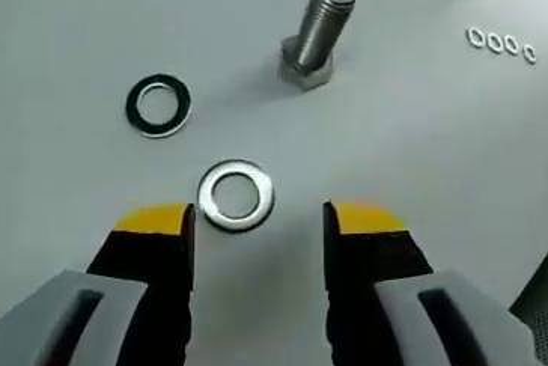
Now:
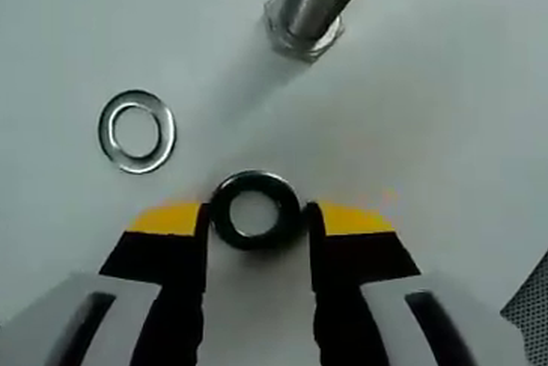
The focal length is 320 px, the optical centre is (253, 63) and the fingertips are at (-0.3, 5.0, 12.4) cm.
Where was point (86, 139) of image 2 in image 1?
[115, 101]
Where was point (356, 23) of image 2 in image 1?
[345, 72]
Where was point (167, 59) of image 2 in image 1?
[191, 59]
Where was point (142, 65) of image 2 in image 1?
[170, 59]
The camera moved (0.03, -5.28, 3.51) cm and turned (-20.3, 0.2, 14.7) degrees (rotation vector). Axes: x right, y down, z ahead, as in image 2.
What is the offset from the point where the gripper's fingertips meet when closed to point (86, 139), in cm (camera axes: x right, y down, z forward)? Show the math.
In image 1: (115, 101)
Lens distortion: noticeable, but triangulation still works here
Without the rotation = (115, 101) rotated by (20.3, -0.2, -14.7) degrees = (113, 22)
Shift in y = 22 − 139 = -117 px
Pixels from centre = 22 − 63 = -41 px
Depth = (focal length × move down − pixels from centre × move ahead) ÷ shift = (320 × (-5.28) − (-41) × 3.51) ÷ (-117) = (-1689.6 − (-143.91)) ÷ (-117) = -1545.69 ÷ (-117) = 13.2 cm
Right of the camera ≈ -7.8 cm
Down from the camera ≈ 3.6 cm
From the fingertips = (right, down, depth) − fingertips = (-7.8, 3.6, 13.2) − (-0.3, 5.0, 12.4) = (-7.5, -1.4, 0.8) cm
Between the fingers? no
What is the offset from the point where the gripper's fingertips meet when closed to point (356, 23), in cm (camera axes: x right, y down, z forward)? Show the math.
In image 1: (345, 72)
Lens distortion: small
Without the rotation = (345, 72) rotated by (20.3, -0.2, -14.7) degrees = (334, -70)
Shift in y = -70 − 23 = -93 px
Pixels from centre = -70 − 63 = -133 px
Depth = (focal length × move down − pixels from centre × move ahead) ÷ shift = (320 × (-5.28) − (-133) × 3.51) ÷ (-93) = (-1689.6 − (-466.83)) ÷ (-93) = -1222.77 ÷ (-93) = 13.1 cm
Right of the camera ≈ 4.4 cm
Down from the camera ≈ -1.7 cm
From the fingertips = (right, down, depth) − fingertips = (4.4, -1.7, 13.1) − (-0.3, 5.0, 12.4) = (4.7, -6.7, 0.7) cm
Between the fingers? no
